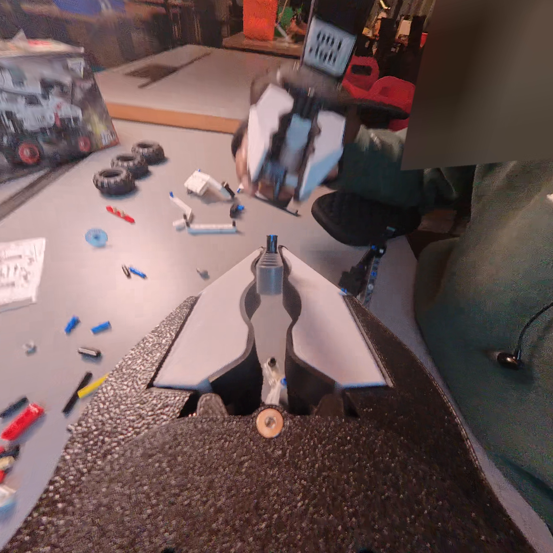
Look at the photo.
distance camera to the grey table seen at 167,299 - 0.26 m
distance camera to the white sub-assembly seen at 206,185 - 0.38 m
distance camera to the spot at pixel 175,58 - 1.00 m
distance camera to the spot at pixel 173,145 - 0.51 m
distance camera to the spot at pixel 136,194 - 0.38 m
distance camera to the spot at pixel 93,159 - 0.44 m
